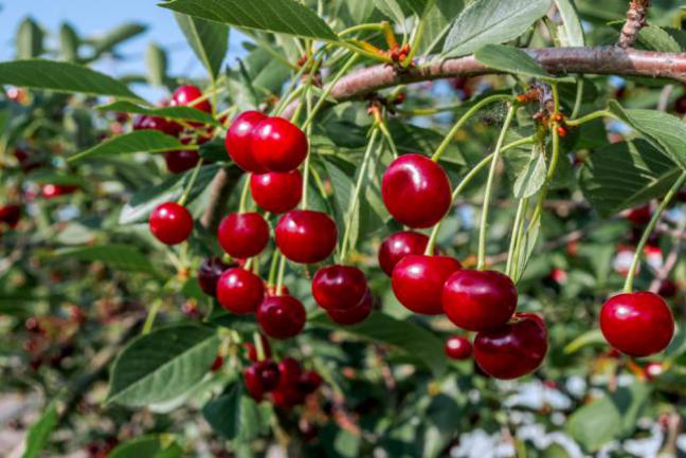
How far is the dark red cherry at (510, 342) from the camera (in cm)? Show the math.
Edge pixels: (472, 346), (548, 346)
Real size ≈ 2.2 cm
Size in pixels = 548 − 472 = 76 px
Focal length ≈ 1120 px
Distance = focal length × real size ÷ size in pixels = 1120 × 2.2 ÷ 76 = 32.4 cm
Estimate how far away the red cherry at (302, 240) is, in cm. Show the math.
Edge pixels: (274, 236), (337, 236)
Real size ≈ 2.1 cm
Size in pixels = 337 − 274 = 63 px
Distance = focal length × real size ÷ size in pixels = 1120 × 2.1 ÷ 63 = 37.3 cm
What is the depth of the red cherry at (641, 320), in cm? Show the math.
Edge pixels: (599, 324), (675, 324)
Real size ≈ 2.2 cm
Size in pixels = 675 − 599 = 76 px
Distance = focal length × real size ÷ size in pixels = 1120 × 2.2 ÷ 76 = 32.4 cm
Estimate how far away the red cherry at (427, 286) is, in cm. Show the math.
Edge pixels: (393, 268), (460, 268)
Real size ≈ 2.0 cm
Size in pixels = 460 − 393 = 67 px
Distance = focal length × real size ÷ size in pixels = 1120 × 2.0 ÷ 67 = 33.4 cm
